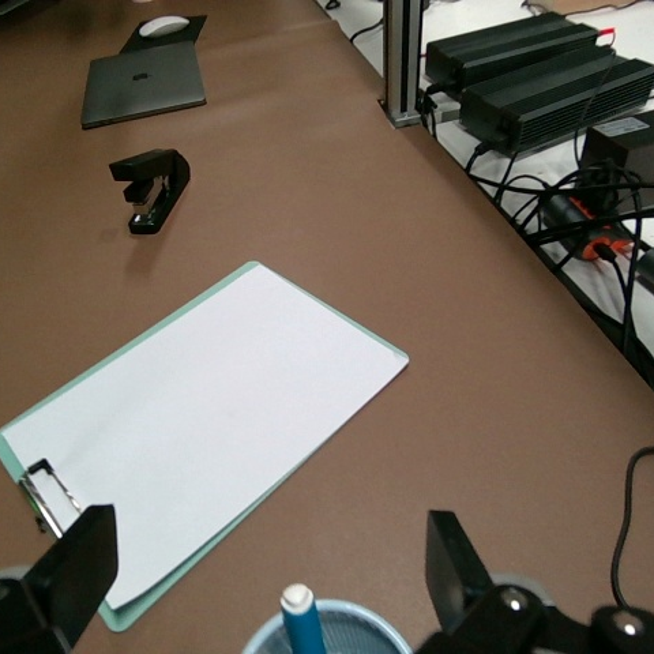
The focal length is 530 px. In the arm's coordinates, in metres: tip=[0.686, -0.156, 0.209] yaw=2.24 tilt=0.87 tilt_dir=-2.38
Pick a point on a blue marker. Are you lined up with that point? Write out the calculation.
Blue marker: pixel (299, 627)
Going straight down, the gripper lands at: (304, 596)
Gap right in the image ≈ -0.003 m
Gap up in the image ≈ -0.009 m
Image right, in the arm's axes = (cos(yaw), sin(yaw)) = (cos(2.24), sin(2.24)) = (-0.620, 0.784)
Image up, in the arm's axes = (-sin(yaw), cos(yaw)) = (-0.784, -0.620)
Move = gap right × image right + gap up × image up = -0.003 × (-0.620, 0.784) + (-0.009) × (-0.784, -0.620) = (0.009, 0.003) m
Goal = tip + move = (0.686, -0.156) + (0.009, 0.003) = (0.695, -0.153) m
Distance to move = √(0.009² + 0.003²) = 0.009 m
Lined up (within 0.02 m)? 0.009 < 0.02, so yes
